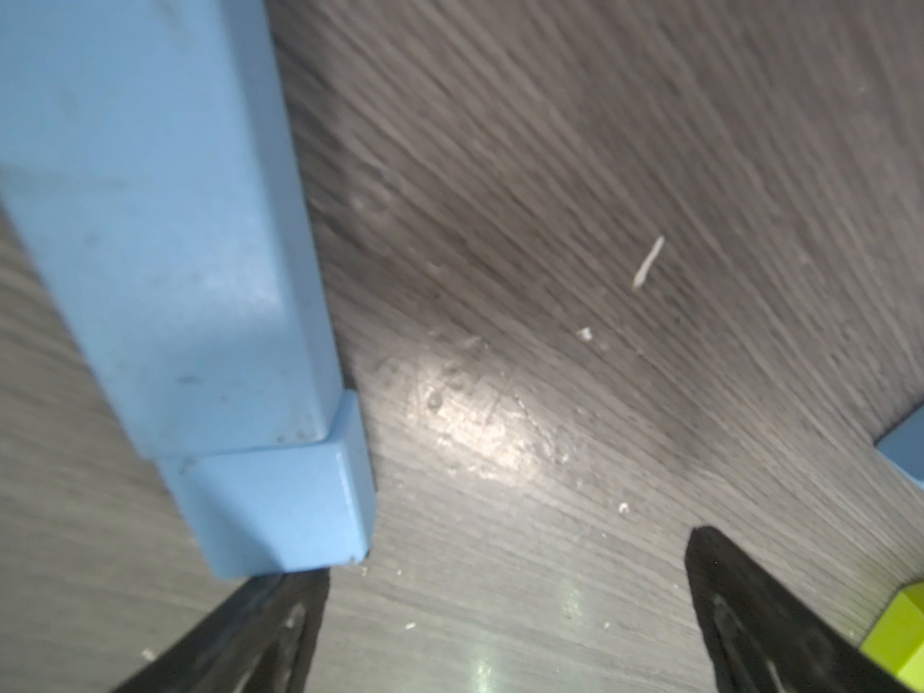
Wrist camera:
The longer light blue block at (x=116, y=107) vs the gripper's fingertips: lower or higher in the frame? higher
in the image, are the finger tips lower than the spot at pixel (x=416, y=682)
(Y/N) N
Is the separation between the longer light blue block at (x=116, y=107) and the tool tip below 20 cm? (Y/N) Y
